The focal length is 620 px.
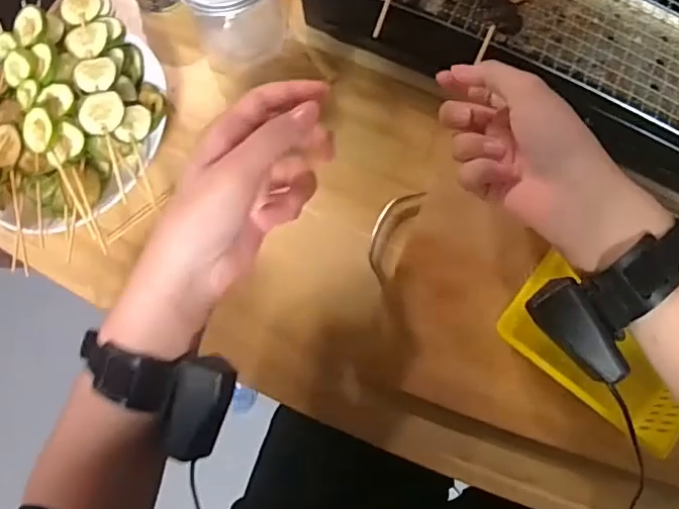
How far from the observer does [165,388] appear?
0.37 m

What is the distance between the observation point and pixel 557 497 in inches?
17.18

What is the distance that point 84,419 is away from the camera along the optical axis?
359mm

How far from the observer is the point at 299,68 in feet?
1.77

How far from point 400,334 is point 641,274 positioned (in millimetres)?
199

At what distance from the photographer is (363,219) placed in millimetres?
504

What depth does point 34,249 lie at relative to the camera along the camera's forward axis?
46.3cm

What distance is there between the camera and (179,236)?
1.190 ft

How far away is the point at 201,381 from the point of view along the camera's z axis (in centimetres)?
36.1

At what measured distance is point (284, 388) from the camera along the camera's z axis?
0.47 m

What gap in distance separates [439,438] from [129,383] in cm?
22.9

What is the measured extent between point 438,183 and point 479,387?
0.540ft

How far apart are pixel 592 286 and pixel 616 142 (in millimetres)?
202

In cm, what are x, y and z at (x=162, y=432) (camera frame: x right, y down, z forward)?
(-11.3, 11.5, 37.5)

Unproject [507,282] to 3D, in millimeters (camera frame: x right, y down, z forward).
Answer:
(127, 22, 460)

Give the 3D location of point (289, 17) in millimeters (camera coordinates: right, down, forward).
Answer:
(-47, -220, 549)
